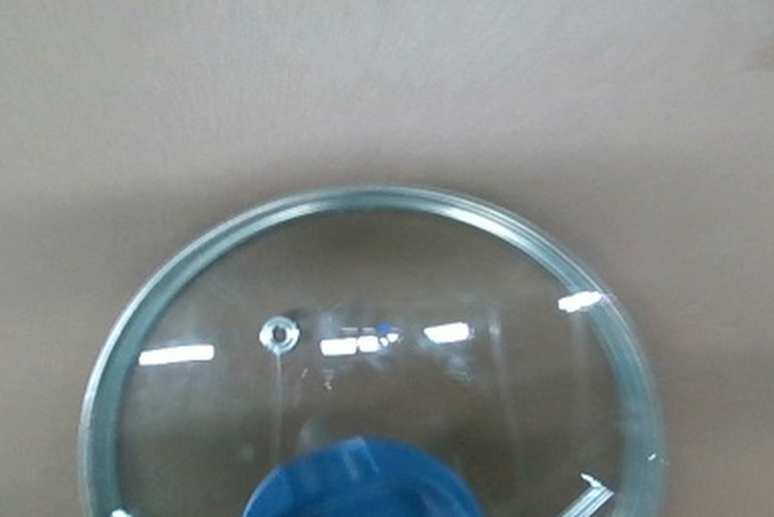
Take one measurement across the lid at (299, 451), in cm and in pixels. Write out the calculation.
Actual size ≈ 17.6 cm
Edge pixels: (81, 451), (662, 451)
Size in pixels = 662 − 81 = 581 px
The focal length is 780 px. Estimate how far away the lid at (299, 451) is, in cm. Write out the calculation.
Depth = focal length × actual size / size in pixels = 780 × 17.6 / 581 = 23.6 cm
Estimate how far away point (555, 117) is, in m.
0.223
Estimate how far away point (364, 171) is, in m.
0.224
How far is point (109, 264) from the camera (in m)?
0.226
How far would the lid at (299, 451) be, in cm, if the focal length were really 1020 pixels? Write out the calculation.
Depth = focal length × actual size / size in pixels = 1020 × 17.6 / 581 = 30.9 cm
